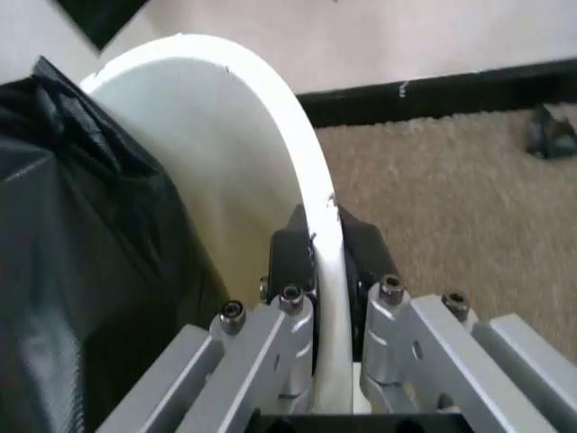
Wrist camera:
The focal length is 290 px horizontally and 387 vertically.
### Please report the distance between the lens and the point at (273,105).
12.9 cm

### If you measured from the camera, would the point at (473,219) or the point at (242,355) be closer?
The point at (242,355)

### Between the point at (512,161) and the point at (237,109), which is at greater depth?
The point at (512,161)

